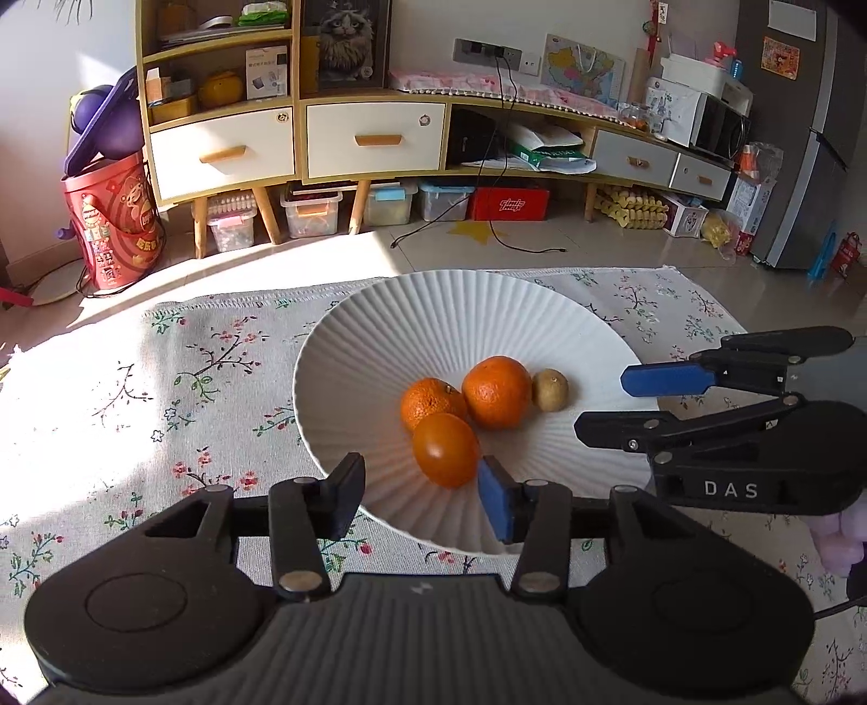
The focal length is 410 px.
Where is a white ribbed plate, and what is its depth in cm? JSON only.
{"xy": [405, 329], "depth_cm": 26.6}
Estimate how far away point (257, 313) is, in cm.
29.4
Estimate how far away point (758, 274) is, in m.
1.408
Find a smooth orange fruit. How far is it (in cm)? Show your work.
Location: (498, 388)
Opposite edges: (487, 358), (511, 428)
Size in pixels = √((511 - 487)² + (428 - 358)²) = 74 px
Physical size ≈ 4.1 cm
Distance = focal length × physical size / size in pixels = 410 × 4.1 / 74 = 22.7 cm
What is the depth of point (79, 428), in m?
0.197
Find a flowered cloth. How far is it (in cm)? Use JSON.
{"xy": [124, 415], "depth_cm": 21.3}
